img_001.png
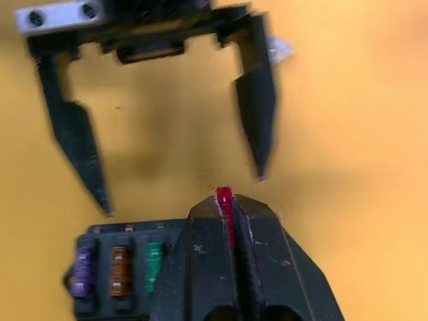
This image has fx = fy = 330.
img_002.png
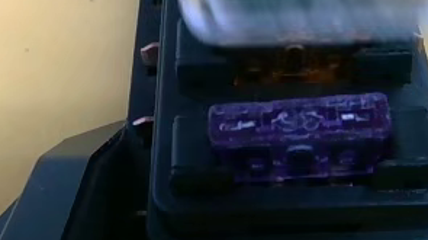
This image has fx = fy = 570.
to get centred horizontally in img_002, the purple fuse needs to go left.
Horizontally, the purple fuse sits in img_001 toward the left.
